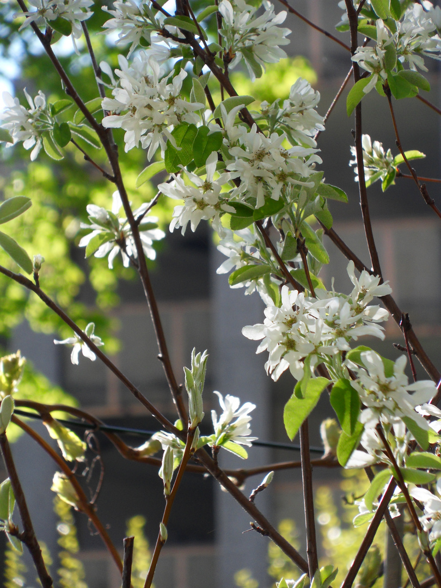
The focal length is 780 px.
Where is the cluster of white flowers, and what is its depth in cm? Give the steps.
Position in the image: (317, 325)
Edge pixels: (256, 352), (390, 291)
Span in pixels = √((390 − 256)² + (352 − 291)²) = 147 px
Physical span ≈ 9.5 cm
Distance = focal length × physical span / span in pixels = 780 × 9.5 / 147 = 50.4 cm
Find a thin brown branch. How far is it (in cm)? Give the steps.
Position in the image: (77, 489)
Edge pixels: (13, 414), (122, 572)
Span in pixels = √((122 − 13)² + (572 − 414)²) = 192 px
Physical span ≈ 16.9 cm
Distance = focal length × physical span / span in pixels = 780 × 16.9 / 192 = 68.7 cm
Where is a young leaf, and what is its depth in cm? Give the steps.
Position in the image: (302, 405)
Edge pixels: (286, 432), (322, 377)
Span in pixels = √((322 − 286)² + (432 − 377)²) = 66 px
Physical span ≈ 4.2 cm
Distance = focal length × physical span / span in pixels = 780 × 4.2 / 66 = 49.6 cm
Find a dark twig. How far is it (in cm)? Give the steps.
Position in the image: (308, 500)
Edge pixels: (303, 421), (313, 576)
Span in pixels = √((313 − 303)² + (576 − 421)²) = 155 px
Physical span ≈ 11.7 cm
Distance = focal length × physical span / span in pixels = 780 × 11.7 / 155 = 58.9 cm
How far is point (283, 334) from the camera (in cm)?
50.2
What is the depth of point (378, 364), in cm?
47.4
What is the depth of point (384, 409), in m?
0.479
